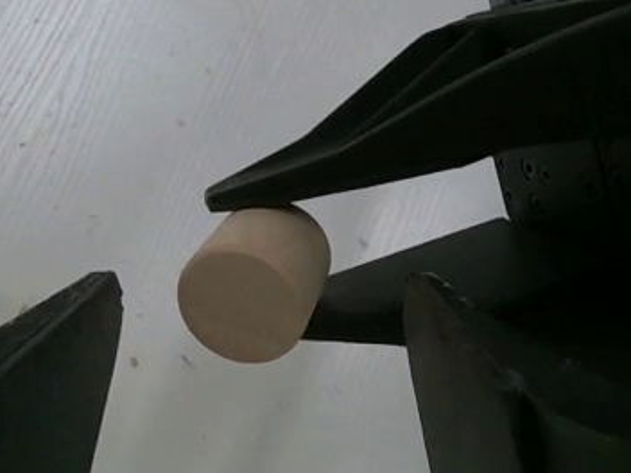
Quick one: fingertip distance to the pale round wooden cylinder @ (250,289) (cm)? 0.4 cm
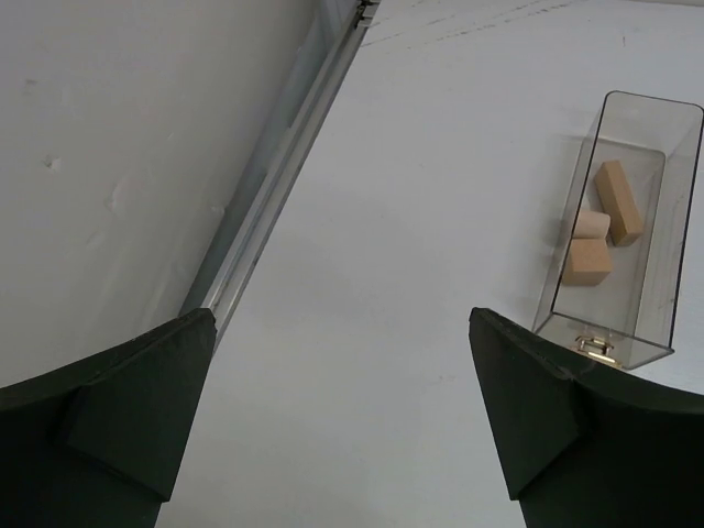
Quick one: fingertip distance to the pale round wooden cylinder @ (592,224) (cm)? 30.0 cm
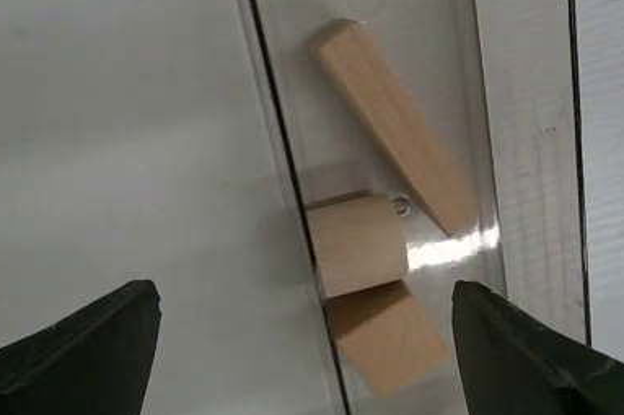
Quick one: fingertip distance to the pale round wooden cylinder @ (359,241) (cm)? 5.7 cm
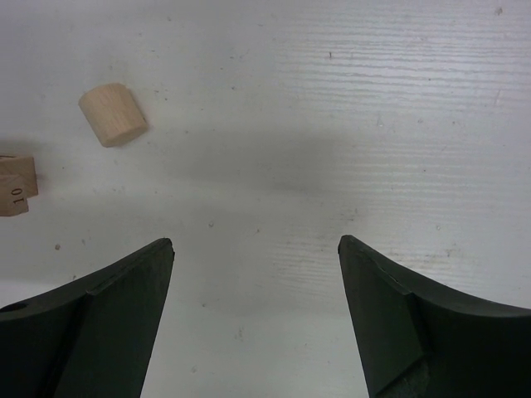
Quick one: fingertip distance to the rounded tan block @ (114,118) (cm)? 11.4 cm
